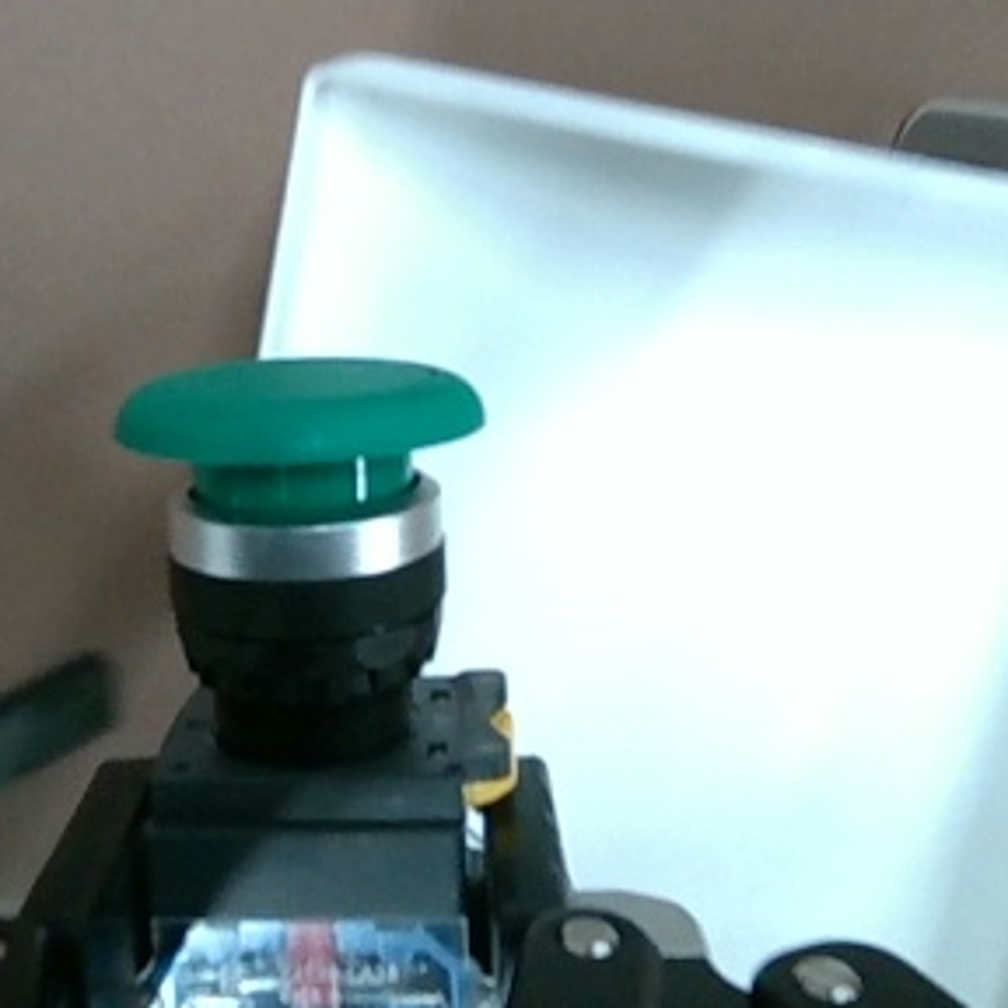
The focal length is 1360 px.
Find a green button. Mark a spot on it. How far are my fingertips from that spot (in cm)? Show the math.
Where the fingertips would meet: pixel (318, 827), depth: about 16.4 cm
Green button: pixel (295, 442), depth: about 13.9 cm
Ahead = object depth - fingertip depth = 13.9 - 16.4 = -2.5 cm
Right of the fingertips: about -0.1 cm
Down from the fingertips: about -4.9 cm
Straight-line distance = sqrt(ahead^2 + right^2 + down^2) = sqrt((-2.5)^2 + (-0.1)^2 + (-4.9)^2) = 5.5 cm
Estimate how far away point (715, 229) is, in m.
0.303
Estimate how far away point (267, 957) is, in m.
0.139
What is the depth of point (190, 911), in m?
0.139
